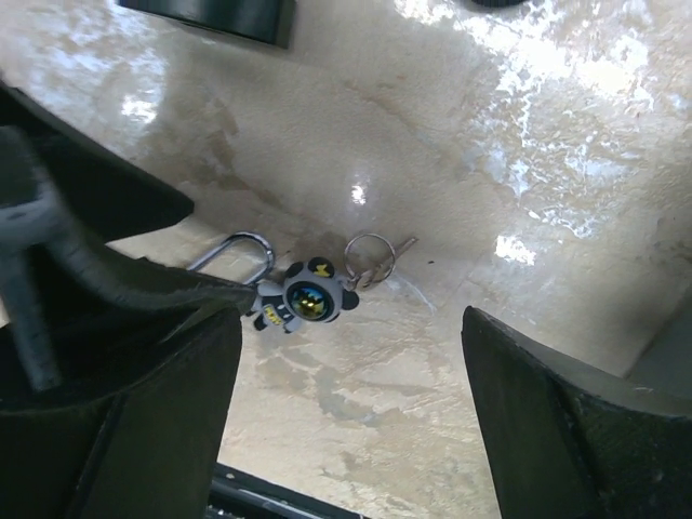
<question>whats the distance gripper tips -> the figure keychain
Measure in cm.</question>
<answer>3.4 centimetres</answer>
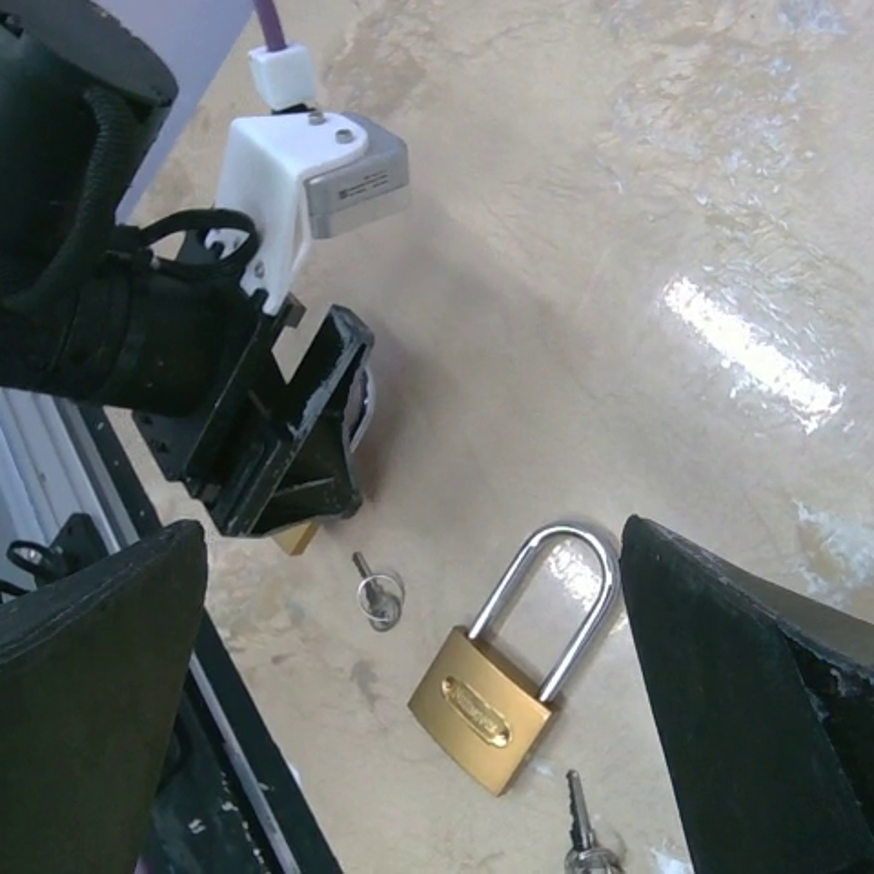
<question>whats the distance gripper tips -> the brass padlock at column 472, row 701
Measure in cm.</question>
<answer>17.9 centimetres</answer>
